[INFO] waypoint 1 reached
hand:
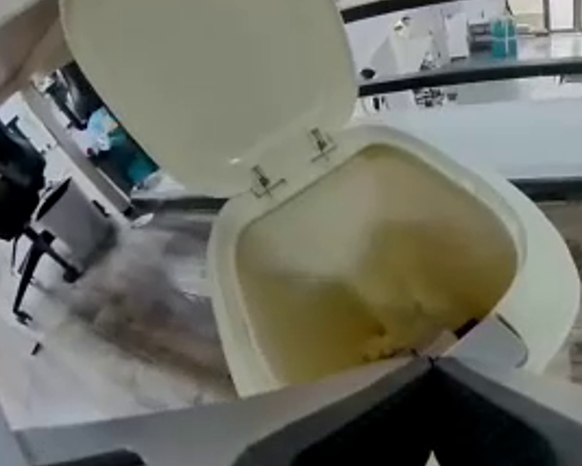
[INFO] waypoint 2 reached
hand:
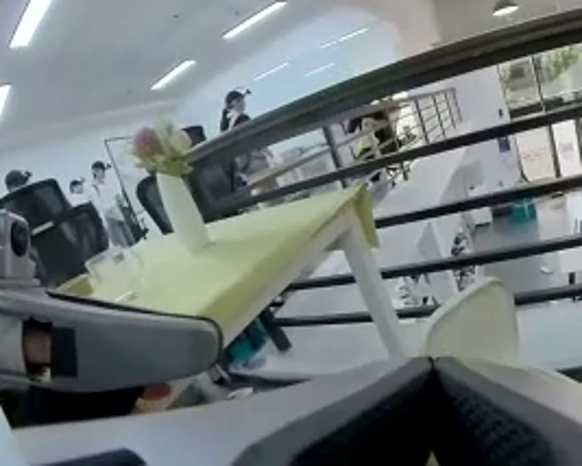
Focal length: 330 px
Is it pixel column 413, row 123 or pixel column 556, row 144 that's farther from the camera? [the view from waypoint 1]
Of pixel column 413, row 123 and pixel column 556, row 144, the one with the larger depth is pixel column 413, row 123.

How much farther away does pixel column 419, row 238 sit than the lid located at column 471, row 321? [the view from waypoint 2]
Subtracting the depth of the lid located at column 471, row 321 from that of pixel column 419, row 238 gives 254.3 centimetres.

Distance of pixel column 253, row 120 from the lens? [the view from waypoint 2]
Seen from the camera, pixel column 253, row 120 lies at a depth of 104.6 centimetres.

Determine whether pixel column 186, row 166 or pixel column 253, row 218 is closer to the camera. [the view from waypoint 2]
Weighing pixel column 186, row 166 against pixel column 253, row 218 for camera distance, the nearer is pixel column 186, row 166.

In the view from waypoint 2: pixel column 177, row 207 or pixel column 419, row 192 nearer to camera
Of pixel column 177, row 207 and pixel column 419, row 192, the shallower in depth is pixel column 177, row 207.

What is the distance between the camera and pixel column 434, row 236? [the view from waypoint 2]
The camera sees pixel column 434, row 236 at a depth of 339.5 centimetres.

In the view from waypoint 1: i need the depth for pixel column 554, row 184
Seen from the camera, pixel column 554, row 184 lies at a depth of 48.5 centimetres.

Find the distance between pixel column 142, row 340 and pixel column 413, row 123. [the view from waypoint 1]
The segment joining pixel column 142, row 340 and pixel column 413, row 123 has a length of 95.3 centimetres.

